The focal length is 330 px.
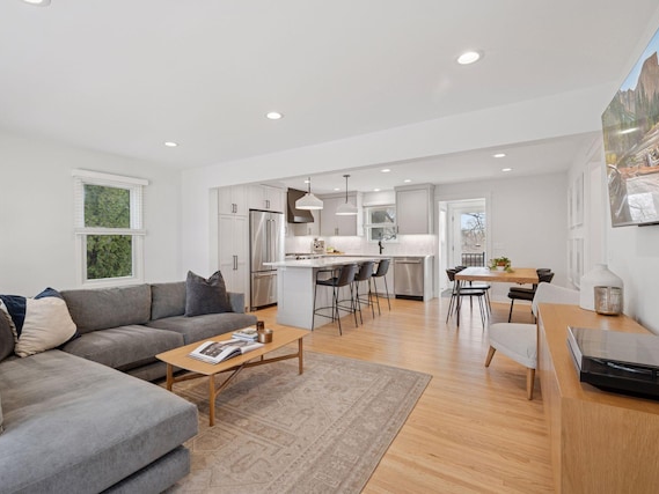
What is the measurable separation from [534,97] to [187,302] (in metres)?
3.88

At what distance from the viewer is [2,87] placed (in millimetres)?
2501

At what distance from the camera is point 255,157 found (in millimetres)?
4727

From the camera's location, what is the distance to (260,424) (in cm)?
224

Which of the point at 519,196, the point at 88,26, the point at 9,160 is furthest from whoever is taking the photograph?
the point at 519,196

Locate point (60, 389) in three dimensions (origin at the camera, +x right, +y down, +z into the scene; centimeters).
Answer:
(-144, 77, 172)

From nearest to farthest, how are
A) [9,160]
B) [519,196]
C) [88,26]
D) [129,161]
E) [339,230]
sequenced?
[88,26] → [9,160] → [129,161] → [519,196] → [339,230]

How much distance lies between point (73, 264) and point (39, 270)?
1.17 ft

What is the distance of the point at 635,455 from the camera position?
0.99 metres

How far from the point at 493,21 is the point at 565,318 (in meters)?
1.79

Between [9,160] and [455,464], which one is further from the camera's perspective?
[9,160]

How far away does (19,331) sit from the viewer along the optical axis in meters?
2.31

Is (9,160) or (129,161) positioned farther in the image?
(129,161)

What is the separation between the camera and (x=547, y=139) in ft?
9.64

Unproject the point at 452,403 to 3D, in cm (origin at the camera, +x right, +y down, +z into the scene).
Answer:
(94, 120, 260)

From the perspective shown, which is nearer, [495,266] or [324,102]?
[324,102]

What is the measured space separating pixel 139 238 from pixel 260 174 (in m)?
2.11

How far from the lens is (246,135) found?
3.81 metres

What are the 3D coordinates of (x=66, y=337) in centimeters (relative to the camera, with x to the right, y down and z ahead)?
(-206, 71, 250)

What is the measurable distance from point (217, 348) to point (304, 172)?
2.55 metres

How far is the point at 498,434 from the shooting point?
2.19 meters

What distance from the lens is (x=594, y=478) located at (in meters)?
1.02

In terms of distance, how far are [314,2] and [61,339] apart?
2.90 m
